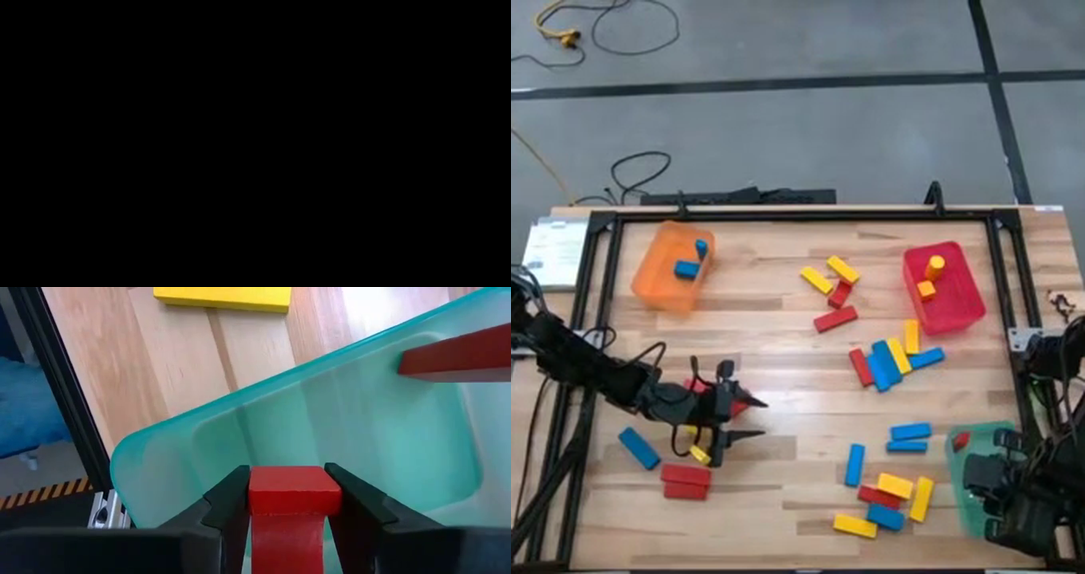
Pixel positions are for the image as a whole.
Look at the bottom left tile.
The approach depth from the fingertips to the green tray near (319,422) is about 5.6 centimetres.
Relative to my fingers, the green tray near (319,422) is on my right.
